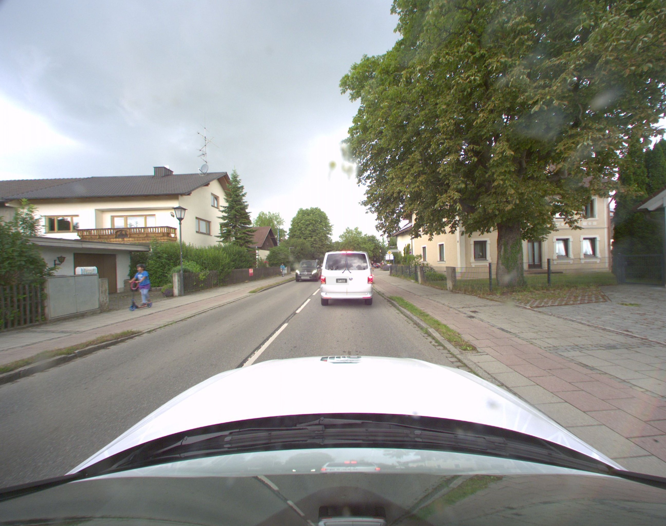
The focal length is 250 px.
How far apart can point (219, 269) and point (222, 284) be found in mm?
1096

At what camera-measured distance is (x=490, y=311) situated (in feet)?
21.6

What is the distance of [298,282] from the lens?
795 inches

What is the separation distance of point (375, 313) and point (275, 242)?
4924 cm

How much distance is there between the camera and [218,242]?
2136 cm

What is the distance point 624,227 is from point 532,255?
21.4 feet

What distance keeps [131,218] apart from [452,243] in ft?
82.6

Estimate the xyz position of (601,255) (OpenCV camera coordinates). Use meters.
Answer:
(18.94, -0.39, 17.87)

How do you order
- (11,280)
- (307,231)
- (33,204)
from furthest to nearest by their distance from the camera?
(307,231)
(33,204)
(11,280)

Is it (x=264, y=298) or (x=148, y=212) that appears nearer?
(x=264, y=298)

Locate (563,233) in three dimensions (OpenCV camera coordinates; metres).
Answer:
(16.14, -1.99, 17.84)

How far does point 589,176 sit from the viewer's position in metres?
5.59

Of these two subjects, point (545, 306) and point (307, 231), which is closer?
point (545, 306)

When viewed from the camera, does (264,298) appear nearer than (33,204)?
Yes

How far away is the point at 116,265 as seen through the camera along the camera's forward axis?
14.9 m

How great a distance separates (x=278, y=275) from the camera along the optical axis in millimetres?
29341

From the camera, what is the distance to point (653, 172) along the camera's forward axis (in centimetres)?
1116

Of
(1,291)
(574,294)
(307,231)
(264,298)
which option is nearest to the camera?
(1,291)

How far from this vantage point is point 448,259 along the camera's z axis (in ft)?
63.2

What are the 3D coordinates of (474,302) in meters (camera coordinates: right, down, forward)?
(4.33, 1.29, 7.86)

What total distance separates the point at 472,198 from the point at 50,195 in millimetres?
29039

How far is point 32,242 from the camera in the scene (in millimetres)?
6410

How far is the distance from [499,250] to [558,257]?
1212 cm
